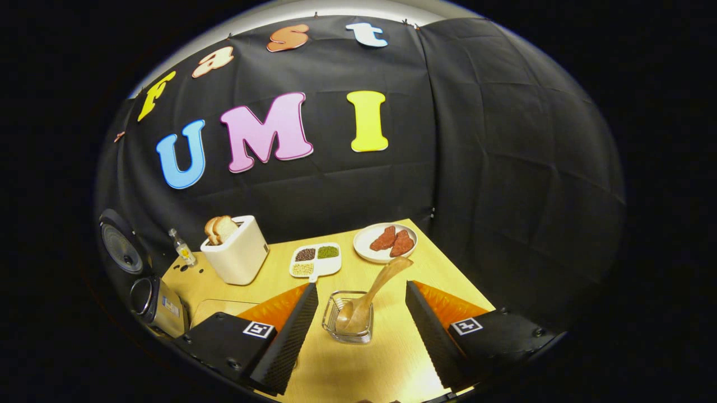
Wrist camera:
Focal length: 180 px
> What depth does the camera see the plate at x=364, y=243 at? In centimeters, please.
I'd say 56.3 centimeters.
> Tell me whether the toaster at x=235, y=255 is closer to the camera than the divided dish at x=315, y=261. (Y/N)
Y
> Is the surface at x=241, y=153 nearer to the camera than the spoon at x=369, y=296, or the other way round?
The spoon at x=369, y=296 is closer.
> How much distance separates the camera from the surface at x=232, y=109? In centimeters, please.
Roughly 48.5 centimeters from the viewpoint.
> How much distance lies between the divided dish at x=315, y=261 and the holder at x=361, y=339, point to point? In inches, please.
12.2 inches or so.
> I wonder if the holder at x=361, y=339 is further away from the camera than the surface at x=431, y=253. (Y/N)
N
